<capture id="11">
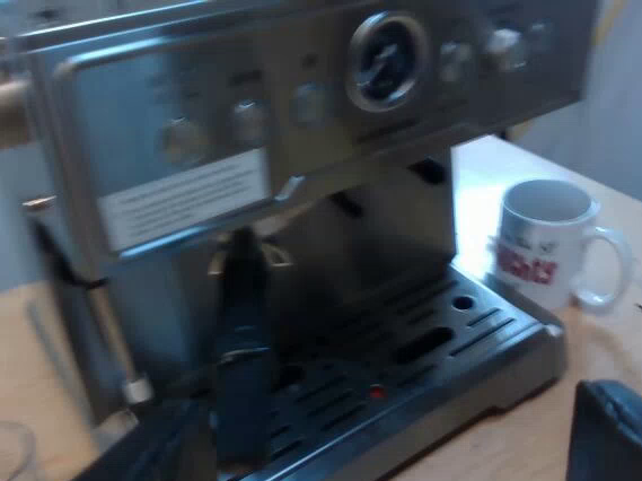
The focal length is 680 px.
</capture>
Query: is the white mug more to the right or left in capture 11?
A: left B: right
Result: B
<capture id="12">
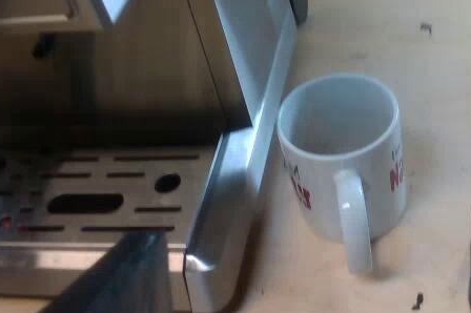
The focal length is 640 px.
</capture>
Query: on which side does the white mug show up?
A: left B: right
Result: B
